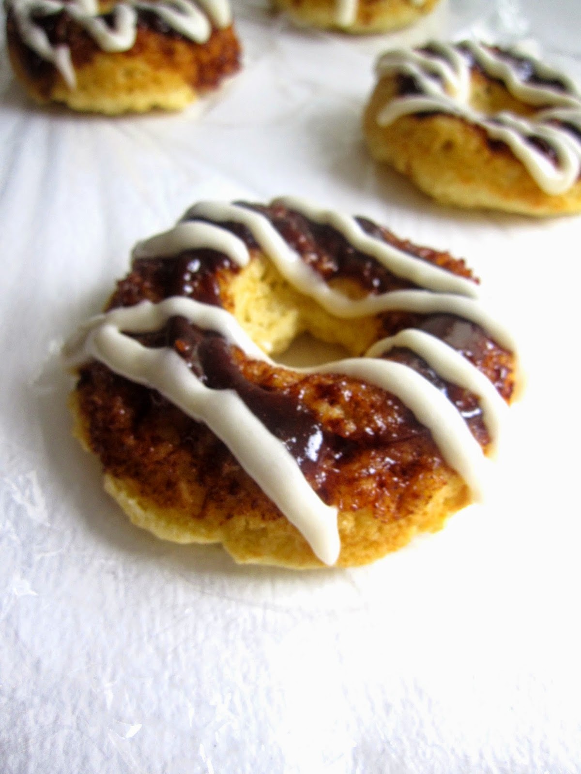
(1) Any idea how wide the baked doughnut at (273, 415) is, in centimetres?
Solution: about 7.8 centimetres
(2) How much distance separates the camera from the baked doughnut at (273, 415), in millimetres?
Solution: about 198 millimetres
